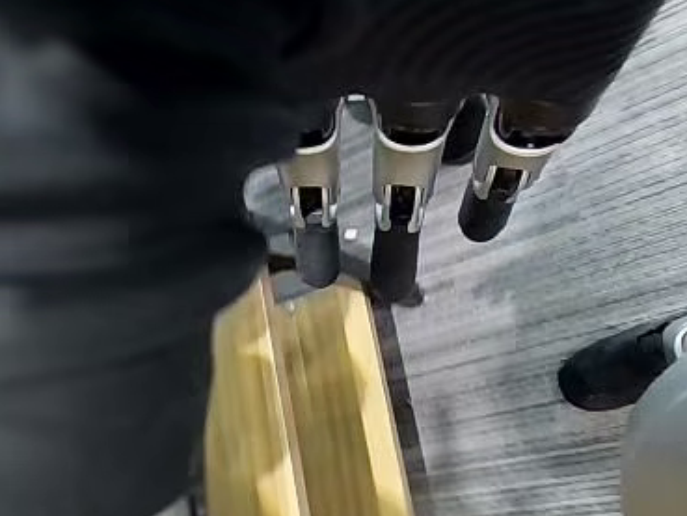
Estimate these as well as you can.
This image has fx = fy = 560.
Measured from the camera, the spot at (321,192) is 0.15 m away.
Measured from the camera, the spot at (406,464) is 0.59 m away.
Measured from the camera, the spot at (421,293) is 0.62 m away.
Measured from the camera, the spot at (615,176) is 0.54 m away.
Measured from the camera, the spot at (544,272) is 0.56 m away.
Measured from the camera, the spot at (330,470) is 0.53 m away.
The z-distance from the camera to the spot at (261,487) is 0.36 m.
The estimated distance from the spot at (544,272) to the spot at (321,192) is 0.46 m.
